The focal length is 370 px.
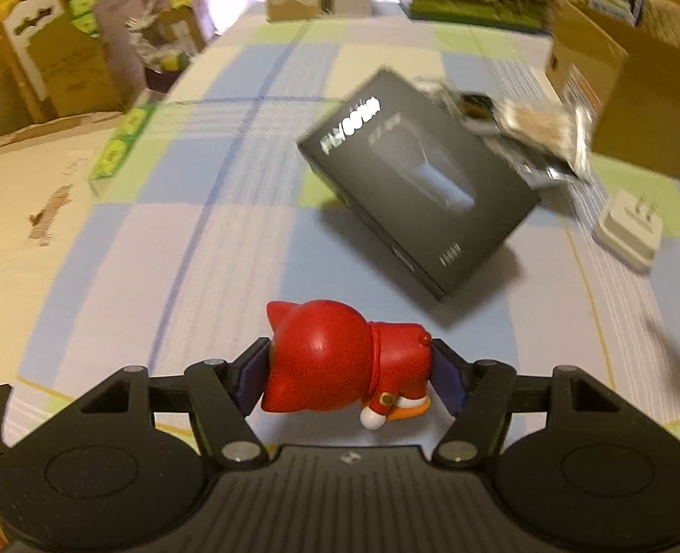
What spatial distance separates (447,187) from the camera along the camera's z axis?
0.642 feet

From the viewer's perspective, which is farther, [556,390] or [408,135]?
[408,135]

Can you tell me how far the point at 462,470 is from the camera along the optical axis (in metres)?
0.06

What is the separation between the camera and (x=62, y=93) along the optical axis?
82.9cm

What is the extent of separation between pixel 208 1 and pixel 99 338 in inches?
65.36

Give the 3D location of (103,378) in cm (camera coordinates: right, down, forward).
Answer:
(-15.2, 6.7, 19.7)

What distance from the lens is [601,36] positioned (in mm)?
264

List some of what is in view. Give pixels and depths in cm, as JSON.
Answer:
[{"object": "checked tablecloth", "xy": [173, 217], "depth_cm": 27.4}, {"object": "black shaver box", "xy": [419, 185], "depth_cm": 19.8}, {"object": "small red cat figurine", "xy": [346, 356], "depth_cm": 12.9}]

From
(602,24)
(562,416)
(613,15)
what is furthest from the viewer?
(613,15)

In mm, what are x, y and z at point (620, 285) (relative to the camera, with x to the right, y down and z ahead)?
(221, 11, 231)

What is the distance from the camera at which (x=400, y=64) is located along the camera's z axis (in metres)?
0.43

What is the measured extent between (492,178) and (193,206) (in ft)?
0.73

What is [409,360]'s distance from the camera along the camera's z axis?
13.7cm

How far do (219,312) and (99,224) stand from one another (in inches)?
6.09

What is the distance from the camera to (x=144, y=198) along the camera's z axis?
287 mm

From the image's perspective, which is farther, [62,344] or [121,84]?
[121,84]

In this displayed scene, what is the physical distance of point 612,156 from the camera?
0.32m

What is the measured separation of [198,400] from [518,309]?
0.685 feet
